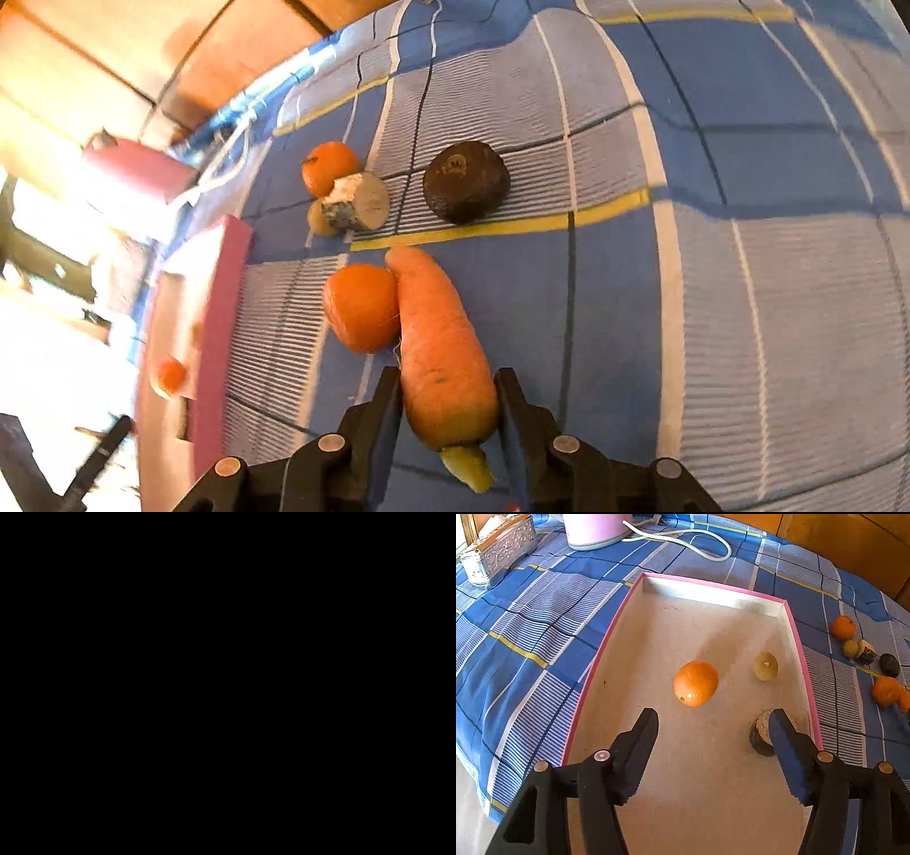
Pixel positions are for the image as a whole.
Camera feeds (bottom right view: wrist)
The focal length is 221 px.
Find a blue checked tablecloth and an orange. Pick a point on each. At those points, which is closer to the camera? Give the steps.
Blue checked tablecloth: at (535, 619), depth ~ 21.9 cm
Orange: at (696, 683), depth ~ 16.3 cm
Comparison: 16.3 < 21.9
Closer to the camera: orange
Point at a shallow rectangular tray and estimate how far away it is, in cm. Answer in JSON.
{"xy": [792, 634], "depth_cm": 23.6}
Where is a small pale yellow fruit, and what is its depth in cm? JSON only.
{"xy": [765, 666], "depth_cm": 20.4}
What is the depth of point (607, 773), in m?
0.064
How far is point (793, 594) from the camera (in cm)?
34.3
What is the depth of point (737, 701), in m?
0.199
